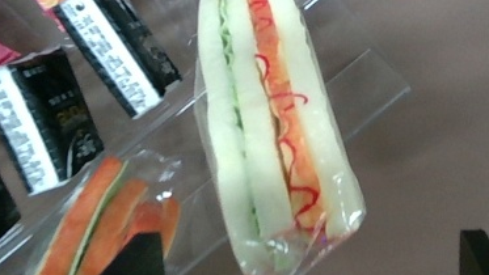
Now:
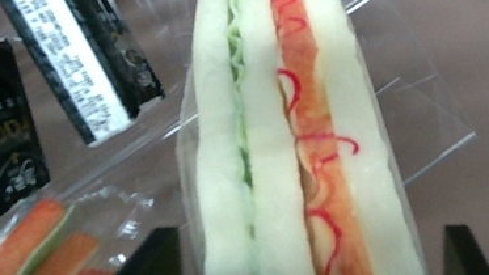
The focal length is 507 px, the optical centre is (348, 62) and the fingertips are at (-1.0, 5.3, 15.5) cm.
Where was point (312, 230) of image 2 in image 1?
[281, 151]
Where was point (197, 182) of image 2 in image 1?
[209, 130]
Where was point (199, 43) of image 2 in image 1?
[202, 41]
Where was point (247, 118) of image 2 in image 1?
[237, 87]
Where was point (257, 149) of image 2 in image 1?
[245, 106]
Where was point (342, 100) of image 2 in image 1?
[297, 71]
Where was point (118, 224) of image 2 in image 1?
[159, 173]
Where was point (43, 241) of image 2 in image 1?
[112, 183]
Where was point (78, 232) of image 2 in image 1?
[133, 177]
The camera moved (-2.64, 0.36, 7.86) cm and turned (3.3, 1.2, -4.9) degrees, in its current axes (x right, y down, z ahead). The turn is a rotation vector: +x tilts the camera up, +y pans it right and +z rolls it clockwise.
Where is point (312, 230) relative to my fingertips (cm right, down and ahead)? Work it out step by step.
Same point in image 1: (281, 151)
Lens distortion: small
Without the rotation = (281, 151) rotated by (-3.3, -1.2, 4.9) degrees = (261, 175)
Parallax in y = 175 - 230 = -55 px
Pixels from centre = 175 - 62 = 113 px
Depth = (focal length * move down - pixels from centre * move ahead) / parallax = (507 * 0.36 - 113 * 7.86) / (-55) = (182.52 - 888.18) / (-55) = -705.66 / (-55) = 12.8 cm
Right of the camera = (x - centre x) * depth / focal length = (312 - 348) * 12.8 / 507 = -0.9 cm
Down from the camera = (y - centre y) * depth / focal length = (230 - 62) * 12.8 / 507 = 4.2 cm
Offset = (right, down, depth) - fingertips = (-0.9, 4.2, 12.8) - (-1.0, 5.3, 15.5) = (0.1, -1.1, -2.7) cm
If I closed now, would that point be between the fingertips? maybe
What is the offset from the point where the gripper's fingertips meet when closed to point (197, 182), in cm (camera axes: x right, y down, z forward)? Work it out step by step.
Same point in image 1: (209, 130)
Lens distortion: small
Without the rotation = (209, 130) rotated by (-3.3, -1.2, 4.9) degrees = (190, 148)
Parallax in y = 148 - 182 = -34 px
Pixels from centre = 148 - 62 = 86 px
Depth = (focal length * move down - pixels from centre * move ahead) / parallax = (507 * 0.36 - 86 * 7.86) / (-34) = (182.52 - 675.96) / (-34) = -493.44 / (-34) = 14.5 cm
Right of the camera = (x - centre x) * depth / focal length = (197 - 348) * 14.5 / 507 = -4.3 cm
Down from the camera = (y - centre y) * depth / focal length = (182 - 62) * 14.5 / 507 = 3.4 cm
Offset = (right, down, depth) - fingertips = (-4.3, 3.4, 14.5) - (-1.0, 5.3, 15.5) = (-3.3, -1.9, -1.0) cm
If I closed now, would that point be between the fingertips? no
